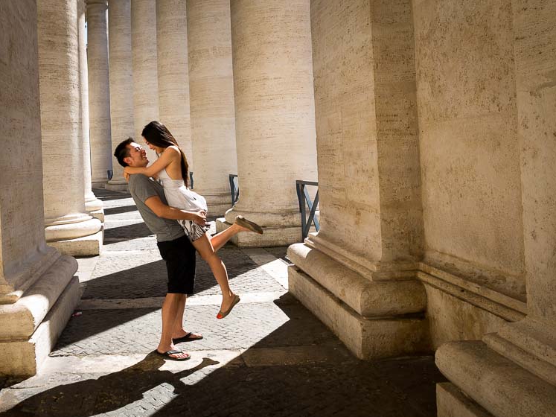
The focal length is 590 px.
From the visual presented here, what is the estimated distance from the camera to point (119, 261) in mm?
11953

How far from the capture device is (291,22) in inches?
509

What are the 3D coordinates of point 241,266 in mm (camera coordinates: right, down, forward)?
(-686, 1095, 10990)

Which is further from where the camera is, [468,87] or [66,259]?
[66,259]

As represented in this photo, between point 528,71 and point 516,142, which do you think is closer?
point 528,71

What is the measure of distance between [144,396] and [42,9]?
35.4ft

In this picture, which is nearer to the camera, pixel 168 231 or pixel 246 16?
pixel 168 231

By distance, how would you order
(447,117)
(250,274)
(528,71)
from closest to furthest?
(528,71), (447,117), (250,274)

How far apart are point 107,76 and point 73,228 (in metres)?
29.6

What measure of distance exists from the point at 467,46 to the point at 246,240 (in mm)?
8796

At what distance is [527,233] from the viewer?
3.76 m

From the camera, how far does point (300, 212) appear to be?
43.5 ft

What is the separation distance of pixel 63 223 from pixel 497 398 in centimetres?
1104

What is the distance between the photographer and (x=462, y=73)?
5.09 m

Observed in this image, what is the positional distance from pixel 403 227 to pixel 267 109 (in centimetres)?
757

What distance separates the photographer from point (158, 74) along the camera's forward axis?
80.8 ft

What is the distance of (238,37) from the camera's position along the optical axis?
43.8ft

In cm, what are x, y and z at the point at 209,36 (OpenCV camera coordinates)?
(-217, -544, 1853)

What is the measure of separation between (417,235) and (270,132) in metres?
7.54

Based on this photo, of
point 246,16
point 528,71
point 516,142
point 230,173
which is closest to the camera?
point 528,71

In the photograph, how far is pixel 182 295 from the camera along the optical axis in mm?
6228

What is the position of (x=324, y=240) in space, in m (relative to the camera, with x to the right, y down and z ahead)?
(0.61, 0.42, 7.64)

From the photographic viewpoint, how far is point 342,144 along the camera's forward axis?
22.9 ft
